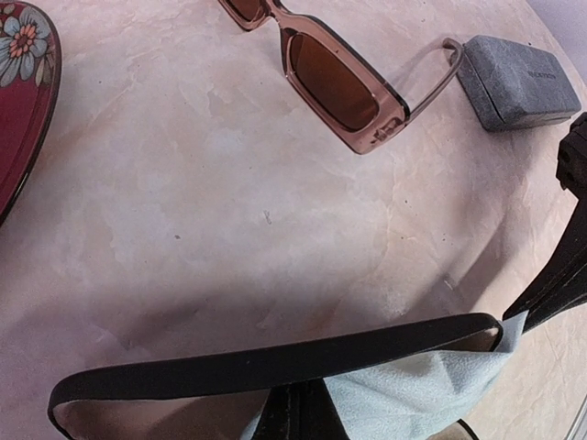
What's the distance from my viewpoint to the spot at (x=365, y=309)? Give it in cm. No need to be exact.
Seen from the camera, the spot at (x=365, y=309) lies at a depth of 14 centimeters.
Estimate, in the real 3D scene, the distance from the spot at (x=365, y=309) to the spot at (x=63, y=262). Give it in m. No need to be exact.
The segment joining the spot at (x=365, y=309) and the spot at (x=63, y=262) has a length of 0.13 meters.
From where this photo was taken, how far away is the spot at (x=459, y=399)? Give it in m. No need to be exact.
The z-distance from the camera to the spot at (x=459, y=399) is 0.10 meters.
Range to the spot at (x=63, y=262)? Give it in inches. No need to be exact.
The spot at (x=63, y=262) sits 4 inches from the camera.
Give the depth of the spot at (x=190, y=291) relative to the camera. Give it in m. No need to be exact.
The spot at (x=190, y=291) appears at a camera distance of 0.12 meters.
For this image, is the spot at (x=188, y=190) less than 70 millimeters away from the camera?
no
